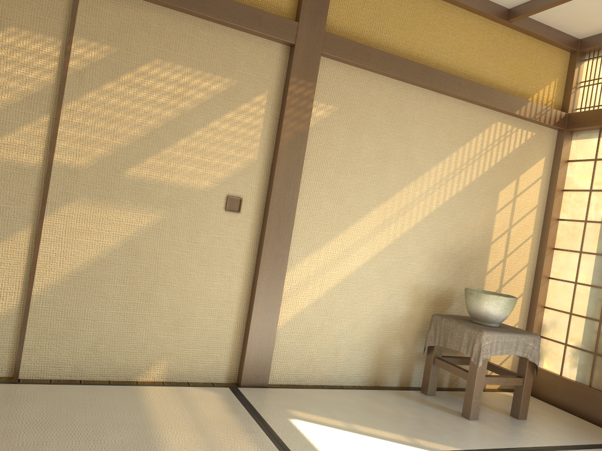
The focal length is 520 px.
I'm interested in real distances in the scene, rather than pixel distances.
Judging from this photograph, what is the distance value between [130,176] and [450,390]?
111 inches

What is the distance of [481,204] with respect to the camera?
415cm

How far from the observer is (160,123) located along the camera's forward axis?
310 centimetres

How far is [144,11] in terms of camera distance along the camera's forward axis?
303cm

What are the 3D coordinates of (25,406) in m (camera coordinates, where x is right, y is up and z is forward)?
(-1.33, -0.88, 2.53)

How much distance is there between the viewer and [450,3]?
3.89m

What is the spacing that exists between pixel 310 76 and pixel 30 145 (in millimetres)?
1713

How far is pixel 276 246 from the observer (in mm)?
3372

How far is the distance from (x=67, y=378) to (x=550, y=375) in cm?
358

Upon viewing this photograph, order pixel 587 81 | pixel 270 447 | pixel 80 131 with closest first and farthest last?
pixel 270 447
pixel 80 131
pixel 587 81

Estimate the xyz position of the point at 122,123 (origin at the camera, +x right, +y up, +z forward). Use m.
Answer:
(-1.03, 0.59, 3.02)

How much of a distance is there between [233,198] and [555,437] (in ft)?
8.36

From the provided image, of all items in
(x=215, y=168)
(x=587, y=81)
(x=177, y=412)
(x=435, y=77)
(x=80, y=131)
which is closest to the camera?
(x=177, y=412)

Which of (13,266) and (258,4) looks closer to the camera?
(13,266)

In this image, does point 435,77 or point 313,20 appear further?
point 435,77

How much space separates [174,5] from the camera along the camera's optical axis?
302 centimetres

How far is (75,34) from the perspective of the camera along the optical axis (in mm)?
2887

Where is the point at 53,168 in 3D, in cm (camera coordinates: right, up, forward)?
(-137, 31, 289)

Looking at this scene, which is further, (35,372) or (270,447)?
(35,372)

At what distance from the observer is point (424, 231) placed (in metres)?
3.94

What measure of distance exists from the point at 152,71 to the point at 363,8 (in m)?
1.53

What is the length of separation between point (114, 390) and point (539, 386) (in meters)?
3.32

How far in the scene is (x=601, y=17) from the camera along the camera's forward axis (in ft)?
12.9
